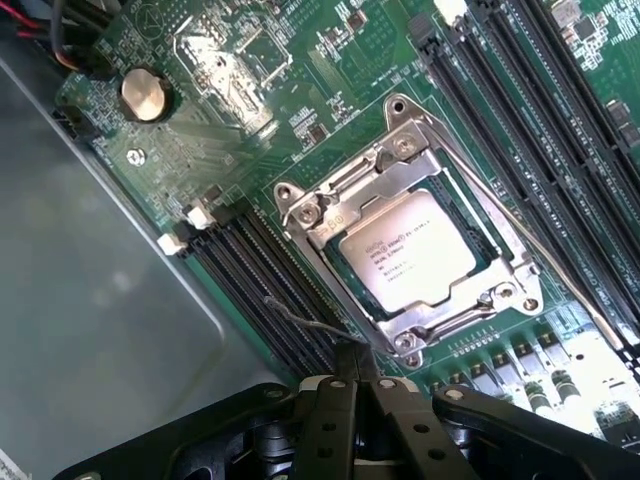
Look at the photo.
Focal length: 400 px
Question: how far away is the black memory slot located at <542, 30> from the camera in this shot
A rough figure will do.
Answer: 12 centimeters.

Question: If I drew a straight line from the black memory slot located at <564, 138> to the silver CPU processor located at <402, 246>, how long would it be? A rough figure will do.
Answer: 7 centimeters.

